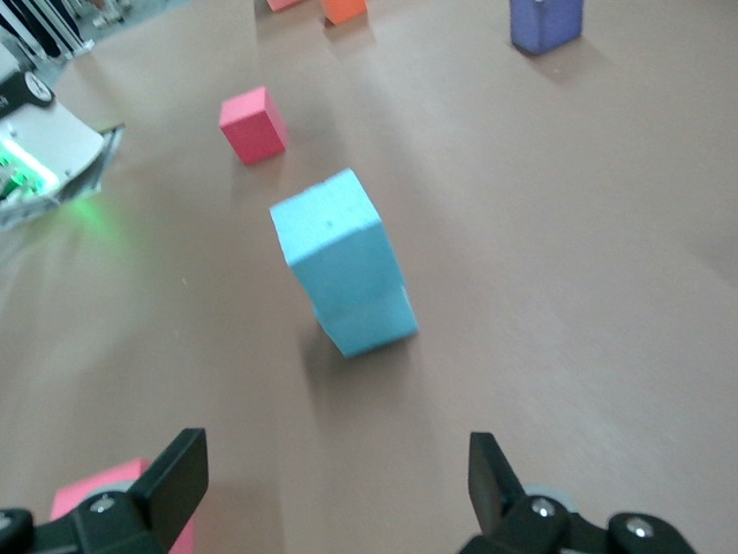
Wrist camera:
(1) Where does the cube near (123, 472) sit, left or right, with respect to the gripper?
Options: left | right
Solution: left
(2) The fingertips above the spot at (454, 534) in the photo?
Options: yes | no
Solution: yes
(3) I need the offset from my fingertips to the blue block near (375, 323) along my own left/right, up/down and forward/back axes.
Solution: Right: 1.5 cm, up: 0.8 cm, forward: 16.7 cm.
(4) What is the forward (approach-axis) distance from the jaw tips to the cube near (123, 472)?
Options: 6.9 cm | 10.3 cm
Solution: 10.3 cm
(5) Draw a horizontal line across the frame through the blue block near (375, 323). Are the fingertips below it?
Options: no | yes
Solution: yes
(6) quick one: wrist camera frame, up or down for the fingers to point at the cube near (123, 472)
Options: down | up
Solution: down
